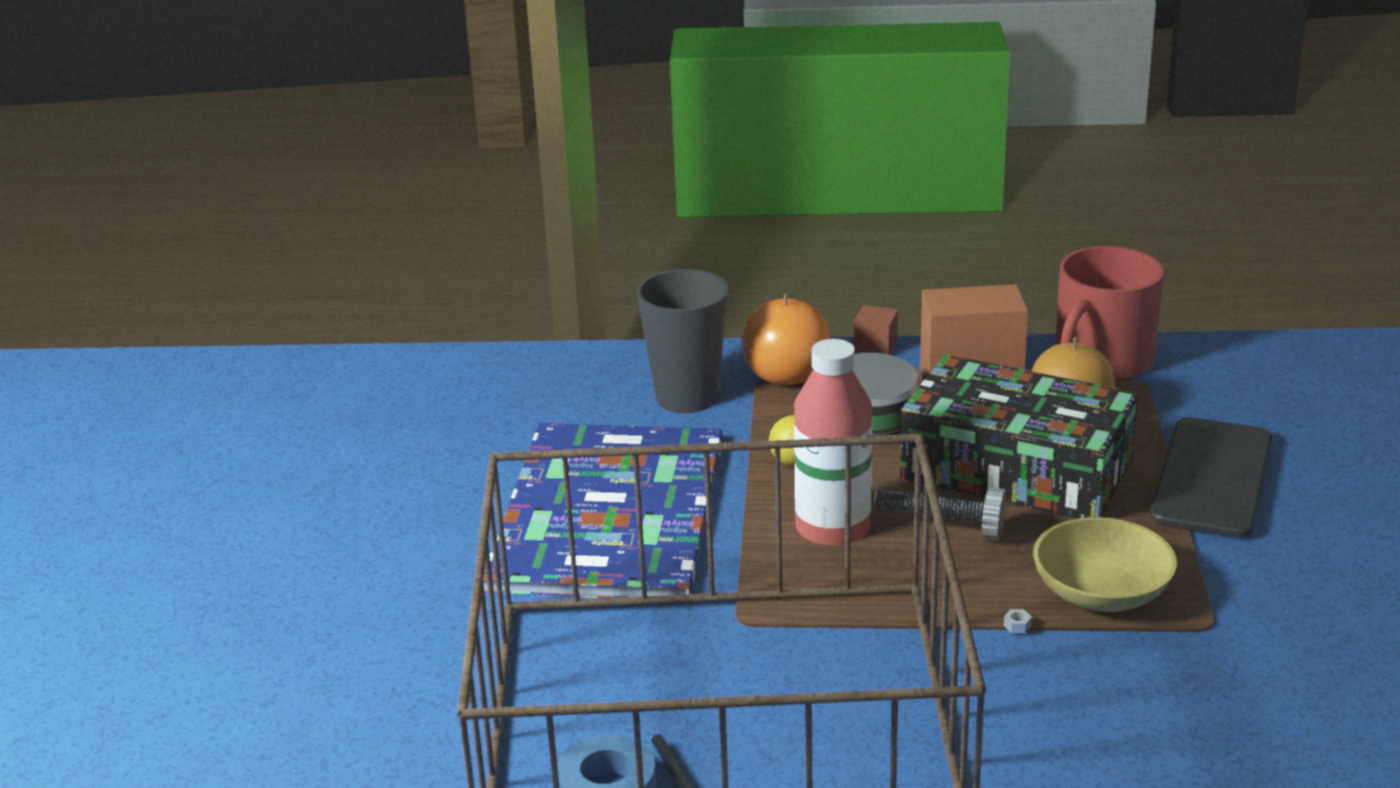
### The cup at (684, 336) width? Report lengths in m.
Roughly 0.06 m

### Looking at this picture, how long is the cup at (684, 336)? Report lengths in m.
Roughly 0.12 m

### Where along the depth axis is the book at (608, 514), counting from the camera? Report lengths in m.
Roughly 1.45 m

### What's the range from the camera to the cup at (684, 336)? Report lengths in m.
Roughly 1.56 m

